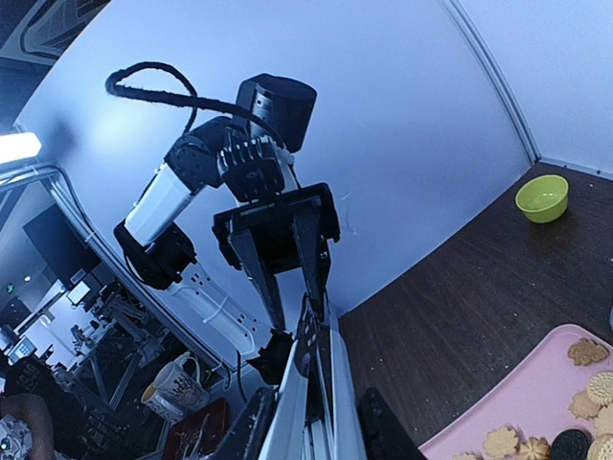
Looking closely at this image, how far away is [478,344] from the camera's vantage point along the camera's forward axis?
17.08 inches

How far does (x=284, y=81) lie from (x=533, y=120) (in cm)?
67.2

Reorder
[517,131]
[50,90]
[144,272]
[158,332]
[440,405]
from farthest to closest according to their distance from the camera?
[158,332] > [517,131] > [50,90] > [144,272] > [440,405]

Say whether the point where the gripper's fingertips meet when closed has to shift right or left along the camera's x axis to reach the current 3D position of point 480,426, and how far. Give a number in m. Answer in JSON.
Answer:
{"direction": "right", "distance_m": 0.214}

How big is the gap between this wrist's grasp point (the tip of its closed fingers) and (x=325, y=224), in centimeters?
19.7

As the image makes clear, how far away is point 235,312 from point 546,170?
753mm

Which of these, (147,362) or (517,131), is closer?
(517,131)

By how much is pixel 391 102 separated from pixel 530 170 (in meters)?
0.395

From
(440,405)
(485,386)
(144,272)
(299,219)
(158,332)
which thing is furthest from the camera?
(158,332)

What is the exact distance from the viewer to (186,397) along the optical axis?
2.345 ft

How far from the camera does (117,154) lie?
2.026ft

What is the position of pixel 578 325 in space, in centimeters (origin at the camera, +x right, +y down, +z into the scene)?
(36.6, 13.4, 32.6)

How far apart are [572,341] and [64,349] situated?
3896mm

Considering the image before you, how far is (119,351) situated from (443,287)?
11.702 ft

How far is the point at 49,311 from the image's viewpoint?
2.648 m

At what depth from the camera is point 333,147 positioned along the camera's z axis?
0.670 metres

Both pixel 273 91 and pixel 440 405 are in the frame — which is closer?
pixel 273 91

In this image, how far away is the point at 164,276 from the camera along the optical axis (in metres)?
0.482

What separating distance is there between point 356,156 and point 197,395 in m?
0.711

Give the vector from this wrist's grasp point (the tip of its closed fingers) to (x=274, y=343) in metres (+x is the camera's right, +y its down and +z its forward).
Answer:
(-0.067, 0.149, 0.453)

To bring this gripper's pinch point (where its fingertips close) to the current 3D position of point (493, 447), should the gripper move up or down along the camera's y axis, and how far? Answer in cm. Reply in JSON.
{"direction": "down", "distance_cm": 20.6}

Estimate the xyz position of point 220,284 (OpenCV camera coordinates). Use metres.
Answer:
(-0.205, 0.128, 0.708)

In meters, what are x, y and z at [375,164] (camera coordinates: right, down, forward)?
(0.140, -0.137, 0.690)

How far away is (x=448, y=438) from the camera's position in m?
0.337

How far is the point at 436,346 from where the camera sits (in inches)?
19.34

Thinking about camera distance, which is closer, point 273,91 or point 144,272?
point 273,91

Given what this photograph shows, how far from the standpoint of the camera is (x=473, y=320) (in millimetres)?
479
